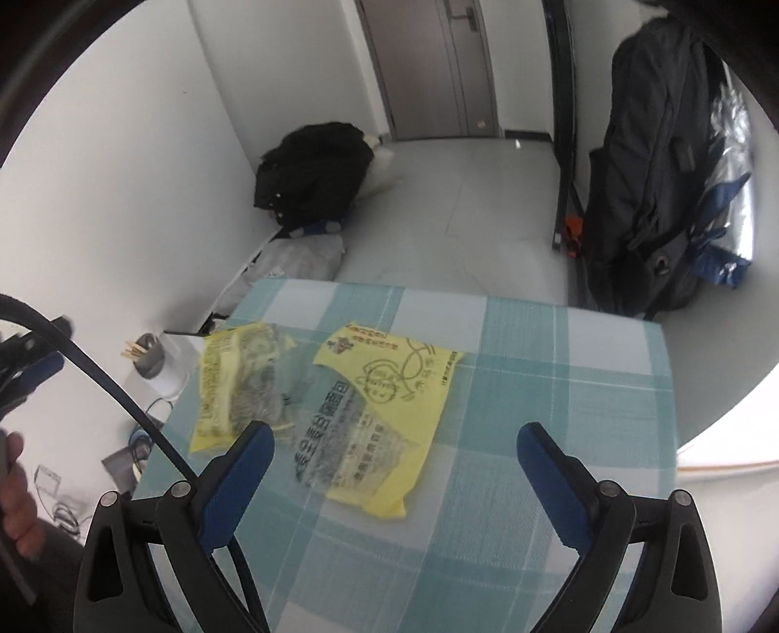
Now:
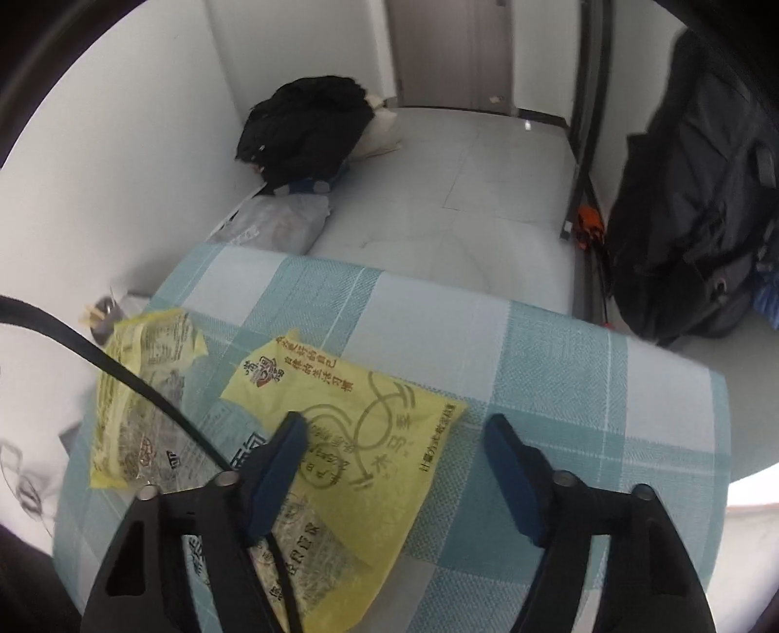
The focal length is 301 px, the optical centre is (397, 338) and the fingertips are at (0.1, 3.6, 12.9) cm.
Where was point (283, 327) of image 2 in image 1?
[348, 322]
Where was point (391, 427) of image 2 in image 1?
[422, 365]
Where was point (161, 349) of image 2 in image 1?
[257, 347]
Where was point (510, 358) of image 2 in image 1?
[489, 327]
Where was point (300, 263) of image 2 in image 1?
[349, 287]
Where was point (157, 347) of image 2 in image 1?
[253, 346]
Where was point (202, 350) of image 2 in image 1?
[291, 344]
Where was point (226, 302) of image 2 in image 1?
[300, 315]
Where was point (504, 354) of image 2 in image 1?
[485, 325]
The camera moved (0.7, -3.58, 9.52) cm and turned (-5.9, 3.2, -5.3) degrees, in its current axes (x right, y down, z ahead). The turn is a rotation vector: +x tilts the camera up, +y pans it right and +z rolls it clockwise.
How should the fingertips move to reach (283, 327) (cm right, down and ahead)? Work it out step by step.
In image 1: (348, 322)
Lens distortion: too large to triangulate
Depth by eye ≈ 16.0 cm
Right of the camera ≈ -6.4 cm
Down from the camera ≈ -0.6 cm
From the fingertips = (right, down, depth) - fingertips = (-6.4, -0.6, 16.0) - (0.1, 3.6, 12.9) = (-6.5, -4.2, 3.1) cm
Between the fingers? no
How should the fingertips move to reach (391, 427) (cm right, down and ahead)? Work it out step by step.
In image 1: (422, 365)
Lens distortion: small
Corrected for the turn = (422, 365) rotated by (5.9, -3.2, 5.3) degrees = (404, 335)
Shift in y = 335 - 427 = -92 px
Pixels from centre = 335 - 338 = -3 px
Depth = (focal length × move down - pixels from centre × move ahead) / shift = (301 × (-3.58) - (-3) × 9.52) / (-92) = (-1077.58 - (-28.56)) / (-92) = -1049.02 / (-92) = 11.4 cm
Right of the camera = (x - centre x) × depth / focal length = (391 - 397) × 11.4 / 301 = -0.2 cm
Down from the camera = (y - centre y) × depth / focal length = (427 - 338) × 11.4 / 301 = 3.4 cm
From the fingertips = (right, down, depth) - fingertips = (-0.2, 3.4, 11.4) - (0.1, 3.6, 12.9) = (-0.3, -0.2, -1.5) cm
Between the fingers? yes
